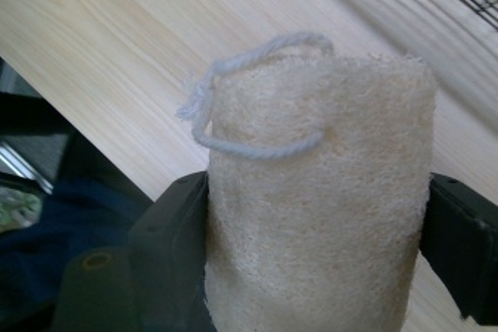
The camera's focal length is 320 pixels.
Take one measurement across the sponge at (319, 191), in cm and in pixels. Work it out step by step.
Physical span ≈ 5.6 cm
Edges: (209, 191), (428, 191)
Apparent span = 428 - 209 = 219 px
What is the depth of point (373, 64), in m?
0.07
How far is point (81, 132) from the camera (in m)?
0.24
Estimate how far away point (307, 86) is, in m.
0.07
